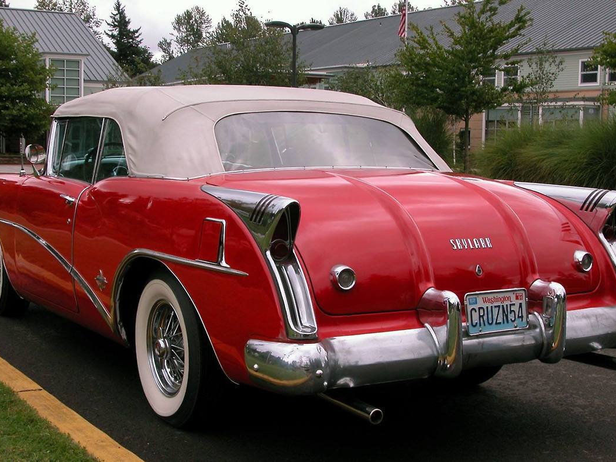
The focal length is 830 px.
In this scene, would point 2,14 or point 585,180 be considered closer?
point 585,180

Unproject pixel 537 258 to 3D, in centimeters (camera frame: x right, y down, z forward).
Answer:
(105, 12, 381)

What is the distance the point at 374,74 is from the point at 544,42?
7145 mm

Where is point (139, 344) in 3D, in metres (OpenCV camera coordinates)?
(-0.87, 0.59, 4.27)

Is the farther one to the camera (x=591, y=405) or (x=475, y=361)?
(x=591, y=405)

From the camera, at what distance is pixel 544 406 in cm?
452

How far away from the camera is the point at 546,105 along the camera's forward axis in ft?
114

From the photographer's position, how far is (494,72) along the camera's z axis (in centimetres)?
2643

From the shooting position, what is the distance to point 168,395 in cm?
406

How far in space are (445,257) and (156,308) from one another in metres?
1.47

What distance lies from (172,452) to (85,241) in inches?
57.4

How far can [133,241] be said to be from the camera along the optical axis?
4.11 meters

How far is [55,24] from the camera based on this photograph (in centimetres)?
5016

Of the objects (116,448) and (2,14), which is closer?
(116,448)

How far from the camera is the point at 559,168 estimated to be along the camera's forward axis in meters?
17.1

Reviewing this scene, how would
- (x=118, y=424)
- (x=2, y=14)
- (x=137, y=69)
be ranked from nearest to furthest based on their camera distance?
1. (x=118, y=424)
2. (x=2, y=14)
3. (x=137, y=69)

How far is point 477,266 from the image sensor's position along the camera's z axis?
3.63 meters

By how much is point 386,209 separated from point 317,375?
0.94m

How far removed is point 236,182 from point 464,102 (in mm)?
20923

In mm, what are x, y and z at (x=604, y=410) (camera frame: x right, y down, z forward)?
(1583, 959, 4445)

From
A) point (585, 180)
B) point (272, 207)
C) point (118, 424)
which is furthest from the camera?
point (585, 180)

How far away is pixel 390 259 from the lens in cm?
350

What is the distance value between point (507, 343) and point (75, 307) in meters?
2.63
